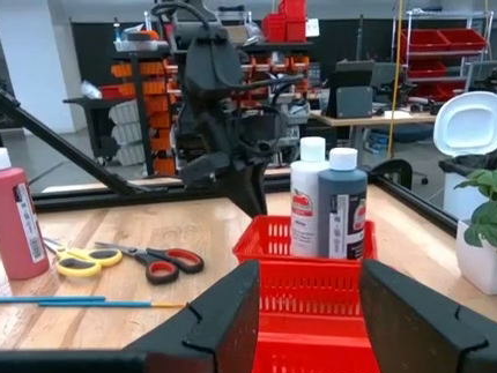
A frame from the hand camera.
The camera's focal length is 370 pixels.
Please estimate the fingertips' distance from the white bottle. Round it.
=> Right now, the white bottle is 30 cm from the gripper tips.
